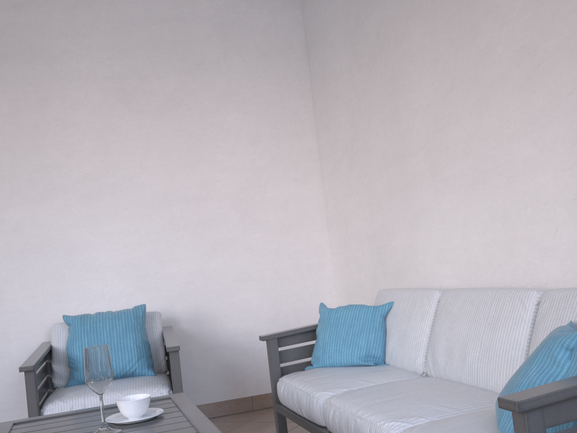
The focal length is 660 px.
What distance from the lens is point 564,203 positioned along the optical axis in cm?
242

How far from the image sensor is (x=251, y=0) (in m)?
4.71

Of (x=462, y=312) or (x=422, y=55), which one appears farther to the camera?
(x=422, y=55)

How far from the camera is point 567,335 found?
1704mm

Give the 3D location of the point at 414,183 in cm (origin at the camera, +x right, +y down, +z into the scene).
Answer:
(66, -17, 346)

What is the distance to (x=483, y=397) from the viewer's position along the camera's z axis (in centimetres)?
230

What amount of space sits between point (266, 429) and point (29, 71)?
2699 mm

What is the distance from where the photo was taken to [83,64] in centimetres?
431

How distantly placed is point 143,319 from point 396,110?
189 centimetres

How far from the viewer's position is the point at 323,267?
466 cm

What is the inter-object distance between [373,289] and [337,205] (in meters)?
0.71

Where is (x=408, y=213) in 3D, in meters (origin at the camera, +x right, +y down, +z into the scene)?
(0.65, -0.02, 3.54)

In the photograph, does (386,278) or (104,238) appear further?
(104,238)

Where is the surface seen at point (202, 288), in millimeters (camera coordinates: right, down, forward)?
(-581, 484, 4384)

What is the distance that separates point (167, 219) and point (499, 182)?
7.65 feet

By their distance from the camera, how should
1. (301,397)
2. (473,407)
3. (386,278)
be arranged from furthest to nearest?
(386,278) > (301,397) > (473,407)

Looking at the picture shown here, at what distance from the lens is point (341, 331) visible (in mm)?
3298

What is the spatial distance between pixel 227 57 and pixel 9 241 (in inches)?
75.1

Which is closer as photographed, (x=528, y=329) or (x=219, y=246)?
(x=528, y=329)

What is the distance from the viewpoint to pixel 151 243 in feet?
14.2

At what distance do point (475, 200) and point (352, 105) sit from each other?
4.56 feet

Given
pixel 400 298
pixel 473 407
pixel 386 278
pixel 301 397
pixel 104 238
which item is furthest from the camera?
pixel 104 238

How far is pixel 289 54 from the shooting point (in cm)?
475
